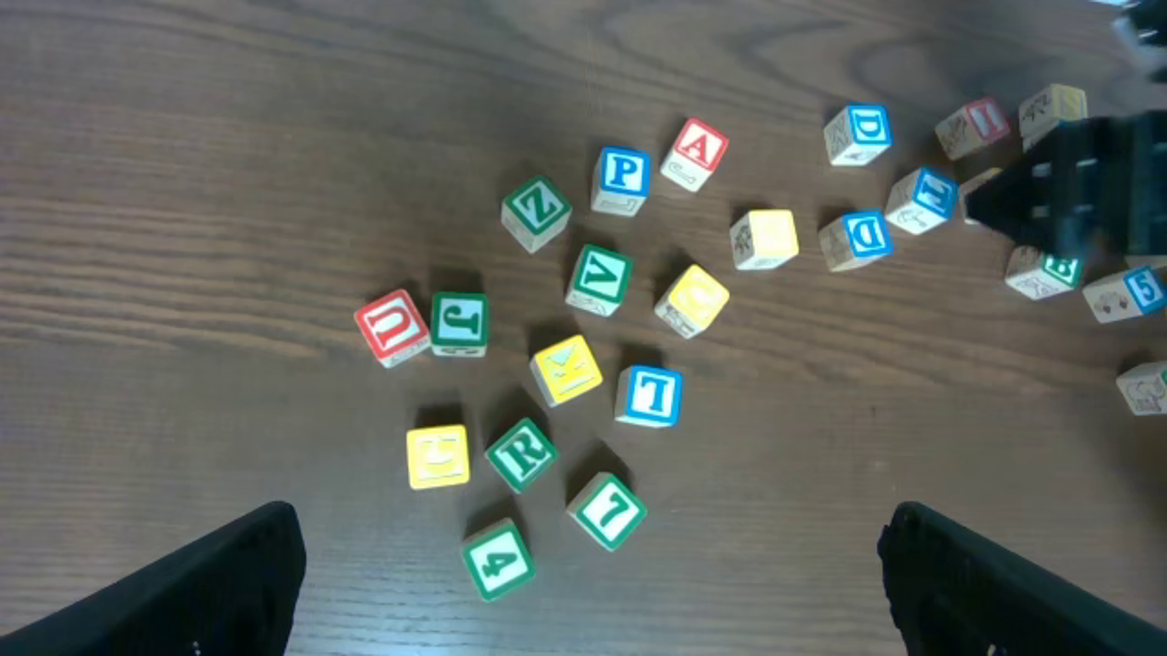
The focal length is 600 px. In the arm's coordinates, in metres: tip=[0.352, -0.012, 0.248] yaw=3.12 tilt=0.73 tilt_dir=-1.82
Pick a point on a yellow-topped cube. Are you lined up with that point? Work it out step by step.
Yellow-topped cube: at (434, 445)
Spot straight below the gripper: (495, 494)
Gap right in the picture ≈ -0.035 m
Gap up in the picture ≈ 0.025 m
Picture right, in the arm's axes = (cos(yaw), sin(yaw)) = (cos(3.12), sin(3.12)) = (-1.000, 0.022)
Picture up, in the arm's axes = (-sin(yaw), cos(yaw)) = (-0.022, -1.000)
Move = gap right * picture right + gap up * picture up = -0.035 * (-1.000, 0.022) + 0.025 * (-0.022, -1.000) = (0.034, -0.026) m
Goal = tip + move = (0.352, -0.012) + (0.034, -0.026) = (0.386, -0.038) m
Distance to move = sqrt(0.034^2 + (-0.026)^2) = 0.043 m
Lined up (within 0.02 m)? 0.043 >= 0.02, so no
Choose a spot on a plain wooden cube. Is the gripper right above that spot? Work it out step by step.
Plain wooden cube: at (763, 237)
Spot straight below the gripper: (495, 494)
Gap right in the picture ≈ 0.156 m
Gap up in the picture ≈ 0.156 m
Picture right, in the arm's axes = (cos(yaw), sin(yaw)) = (cos(3.12), sin(3.12)) = (-1.000, 0.022)
Picture up, in the arm's axes = (-sin(yaw), cos(yaw)) = (-0.022, -1.000)
Move = gap right * picture right + gap up * picture up = 0.156 * (-1.000, 0.022) + 0.156 * (-0.022, -1.000) = (-0.159, -0.153) m
Goal = tip + move = (0.352, -0.012) + (-0.159, -0.153) = (0.193, -0.165) m
Distance to move = sqrt((-0.159)^2 + (-0.153)^2) = 0.221 m
Lined up (within 0.02 m)? 0.221 >= 0.02, so no
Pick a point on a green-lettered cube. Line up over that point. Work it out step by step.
Green-lettered cube: at (496, 556)
Spot straight below the gripper: (495, 494)
Gap right in the picture ≈ 0.001 m
Gap up in the picture ≈ -0.030 m
Picture right, in the arm's axes = (cos(yaw), sin(yaw)) = (cos(3.12), sin(3.12)) = (-1.000, 0.022)
Picture up, in the arm's axes = (-sin(yaw), cos(yaw)) = (-0.022, -1.000)
Move = gap right * picture right + gap up * picture up = 0.001 * (-1.000, 0.022) + (-0.030) * (-0.022, -1.000) = (0.000, 0.030) m
Goal = tip + move = (0.352, -0.012) + (0.000, 0.030) = (0.352, 0.018) m
Distance to move = sqrt(0.000^2 + 0.030^2) = 0.030 m
Lined up before the move (within 0.02 m)? 0.030 >= 0.02, so no
